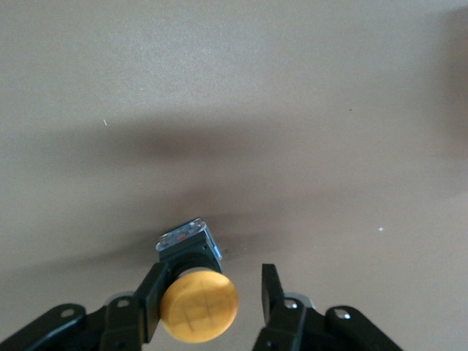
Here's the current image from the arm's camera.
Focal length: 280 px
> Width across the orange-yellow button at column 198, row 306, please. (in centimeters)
Approx. 3.6 centimeters
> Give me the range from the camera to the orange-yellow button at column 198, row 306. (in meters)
Approx. 0.130 meters
